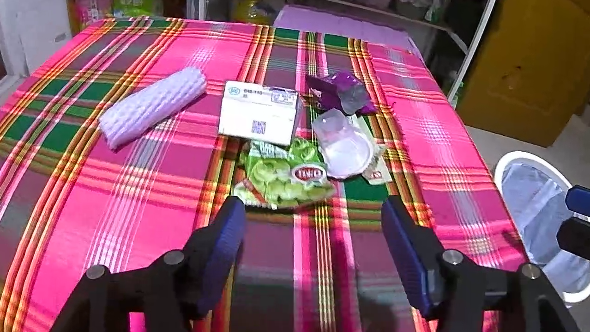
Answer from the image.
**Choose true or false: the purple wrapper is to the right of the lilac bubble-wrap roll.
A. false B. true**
B

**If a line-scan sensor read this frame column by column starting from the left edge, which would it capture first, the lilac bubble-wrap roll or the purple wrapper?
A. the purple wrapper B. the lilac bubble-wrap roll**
B

